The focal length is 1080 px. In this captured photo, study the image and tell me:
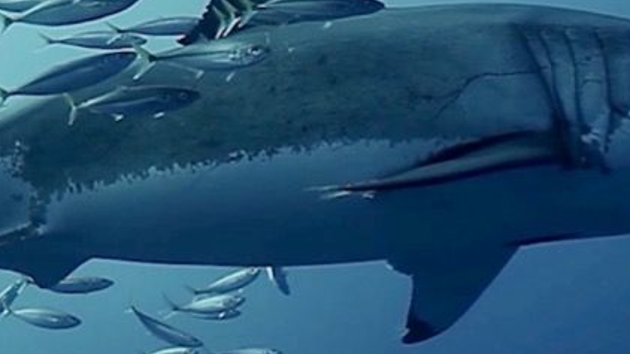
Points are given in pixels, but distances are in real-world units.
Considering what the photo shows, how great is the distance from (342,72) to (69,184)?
1011mm

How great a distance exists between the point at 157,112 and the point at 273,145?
48 cm

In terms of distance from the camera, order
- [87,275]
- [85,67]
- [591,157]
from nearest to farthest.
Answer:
[591,157], [85,67], [87,275]

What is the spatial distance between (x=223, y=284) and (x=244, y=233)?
5459 mm

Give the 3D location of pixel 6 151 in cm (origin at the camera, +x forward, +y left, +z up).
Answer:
(383, 110, 9)

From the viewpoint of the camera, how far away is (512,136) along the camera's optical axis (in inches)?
128

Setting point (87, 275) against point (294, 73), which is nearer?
point (294, 73)

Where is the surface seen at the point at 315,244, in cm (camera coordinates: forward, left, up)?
(360, 0, -22)

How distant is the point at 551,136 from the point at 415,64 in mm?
518

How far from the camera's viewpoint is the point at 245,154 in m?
3.48

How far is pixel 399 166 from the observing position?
3.39 m

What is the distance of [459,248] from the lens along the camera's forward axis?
12.6 feet

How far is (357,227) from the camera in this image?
353cm

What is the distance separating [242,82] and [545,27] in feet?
3.38

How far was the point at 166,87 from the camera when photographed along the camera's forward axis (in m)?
3.81

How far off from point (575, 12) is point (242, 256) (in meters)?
1.41

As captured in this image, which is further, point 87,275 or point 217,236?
point 87,275

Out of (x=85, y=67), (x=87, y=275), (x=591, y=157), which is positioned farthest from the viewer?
(x=87, y=275)

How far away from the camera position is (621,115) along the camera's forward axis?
3289mm

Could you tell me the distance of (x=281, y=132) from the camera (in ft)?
11.5

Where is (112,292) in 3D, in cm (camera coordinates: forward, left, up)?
(4502, 845, -479)

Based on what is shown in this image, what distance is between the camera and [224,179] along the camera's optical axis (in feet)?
11.4
